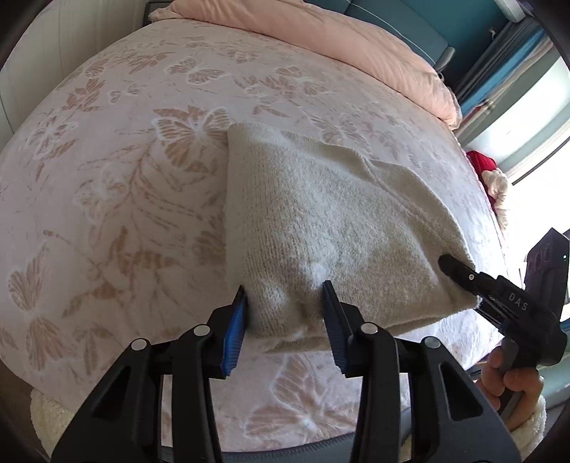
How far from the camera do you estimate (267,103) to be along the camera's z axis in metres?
0.35

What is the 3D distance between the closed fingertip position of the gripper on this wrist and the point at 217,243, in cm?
10.7

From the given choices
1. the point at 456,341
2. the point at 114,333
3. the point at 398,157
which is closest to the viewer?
the point at 114,333

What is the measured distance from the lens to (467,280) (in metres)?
0.14

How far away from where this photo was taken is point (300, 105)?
15.07 inches

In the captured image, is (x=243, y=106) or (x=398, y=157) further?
(x=398, y=157)

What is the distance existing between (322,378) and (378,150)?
43.6 centimetres

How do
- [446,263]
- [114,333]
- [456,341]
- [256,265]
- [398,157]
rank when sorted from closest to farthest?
[256,265]
[114,333]
[446,263]
[456,341]
[398,157]

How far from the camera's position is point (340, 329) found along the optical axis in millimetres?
78

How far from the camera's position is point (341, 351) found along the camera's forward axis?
0.237ft

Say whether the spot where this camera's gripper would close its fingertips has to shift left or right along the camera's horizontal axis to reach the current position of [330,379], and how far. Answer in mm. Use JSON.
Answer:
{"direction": "right", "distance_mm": 49}

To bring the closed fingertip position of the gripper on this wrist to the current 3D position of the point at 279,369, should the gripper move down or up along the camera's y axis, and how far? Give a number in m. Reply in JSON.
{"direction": "down", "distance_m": 0.096}

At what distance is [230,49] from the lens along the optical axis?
0.41 metres

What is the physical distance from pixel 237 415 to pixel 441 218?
29.2cm

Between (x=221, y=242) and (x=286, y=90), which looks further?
(x=286, y=90)

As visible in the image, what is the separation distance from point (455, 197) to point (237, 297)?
75.1cm

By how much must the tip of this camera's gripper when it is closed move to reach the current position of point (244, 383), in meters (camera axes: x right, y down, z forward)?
(-0.035, 0.103, 0.032)

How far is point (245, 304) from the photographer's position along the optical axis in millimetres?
102

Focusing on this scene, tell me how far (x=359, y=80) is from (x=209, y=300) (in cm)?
84.7

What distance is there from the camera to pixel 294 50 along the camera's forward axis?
566 millimetres

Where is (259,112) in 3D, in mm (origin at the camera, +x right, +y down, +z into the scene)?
(-40, -200, 326)

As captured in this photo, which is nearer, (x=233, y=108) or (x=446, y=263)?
(x=446, y=263)

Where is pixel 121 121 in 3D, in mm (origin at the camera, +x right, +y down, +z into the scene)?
(-228, -154, 215)

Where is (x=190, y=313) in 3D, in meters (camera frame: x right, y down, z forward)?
(-0.082, 0.072, 0.172)

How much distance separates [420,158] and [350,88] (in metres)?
0.30

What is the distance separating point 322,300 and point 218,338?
0.185 feet

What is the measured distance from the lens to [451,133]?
1.01m
